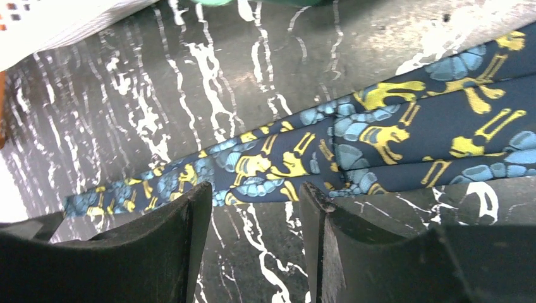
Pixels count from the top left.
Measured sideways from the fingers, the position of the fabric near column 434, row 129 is 99 mm to the right.
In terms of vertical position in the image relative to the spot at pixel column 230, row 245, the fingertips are further up.
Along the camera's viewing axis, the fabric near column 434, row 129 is 148 mm out.
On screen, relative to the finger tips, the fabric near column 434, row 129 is higher.
